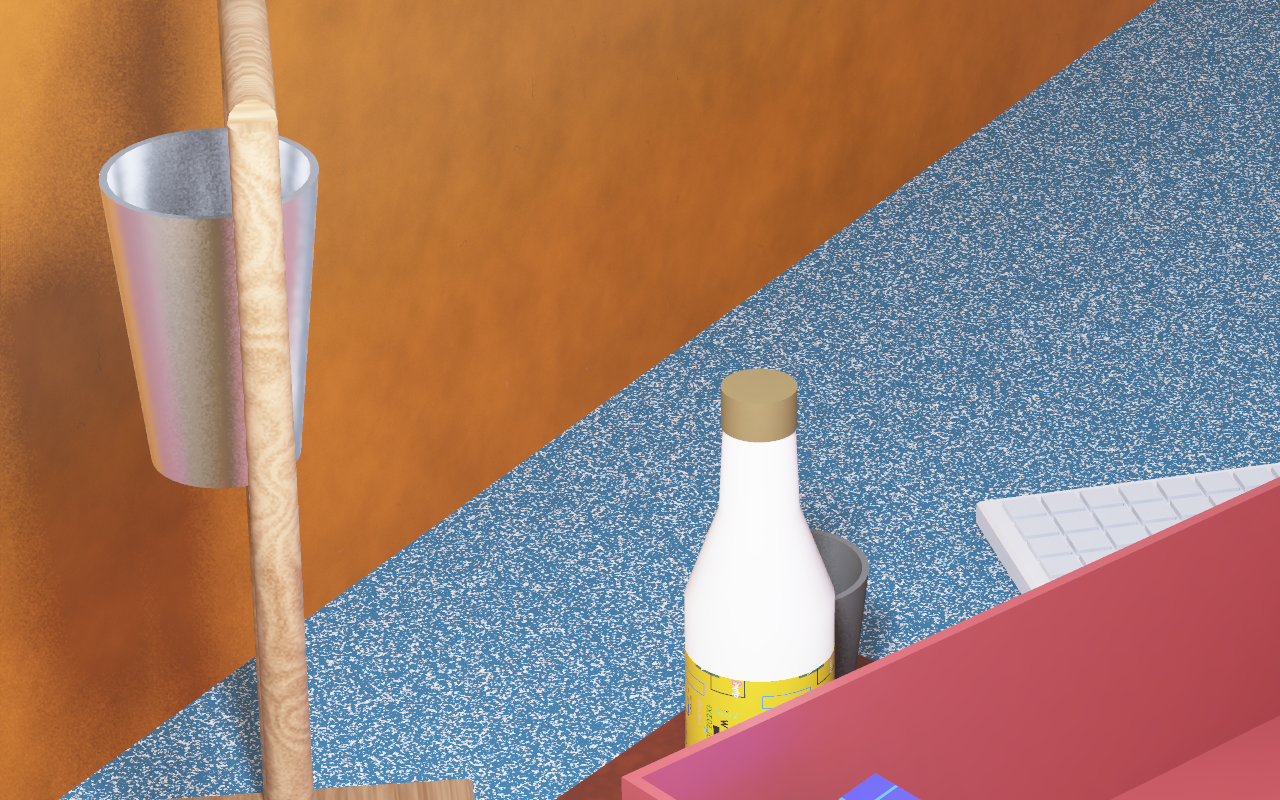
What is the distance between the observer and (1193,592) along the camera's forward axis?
1964 millimetres

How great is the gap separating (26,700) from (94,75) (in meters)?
0.294

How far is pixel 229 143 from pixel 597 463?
0.745 m

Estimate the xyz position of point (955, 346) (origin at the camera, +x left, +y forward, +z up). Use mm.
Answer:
(-159, 2364, 27)

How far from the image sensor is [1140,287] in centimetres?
242.1

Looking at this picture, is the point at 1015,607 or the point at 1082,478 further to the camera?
the point at 1082,478

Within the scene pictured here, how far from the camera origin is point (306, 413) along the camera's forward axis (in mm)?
2299

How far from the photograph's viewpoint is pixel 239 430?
1685mm

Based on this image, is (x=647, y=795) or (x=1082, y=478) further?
(x=1082, y=478)

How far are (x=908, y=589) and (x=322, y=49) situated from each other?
0.385 m

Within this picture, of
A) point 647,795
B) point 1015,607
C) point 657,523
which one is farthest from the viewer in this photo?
point 657,523

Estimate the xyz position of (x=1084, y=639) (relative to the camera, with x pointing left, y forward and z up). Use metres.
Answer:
(-0.183, 1.927, -0.099)

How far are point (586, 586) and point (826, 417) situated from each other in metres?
0.202

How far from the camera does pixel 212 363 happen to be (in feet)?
5.473

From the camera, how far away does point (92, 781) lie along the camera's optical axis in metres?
2.007

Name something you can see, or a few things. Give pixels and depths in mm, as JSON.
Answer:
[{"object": "cup", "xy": [197, 294], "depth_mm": 1652}]

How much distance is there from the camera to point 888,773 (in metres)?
1.874

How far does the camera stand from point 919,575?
2156 mm
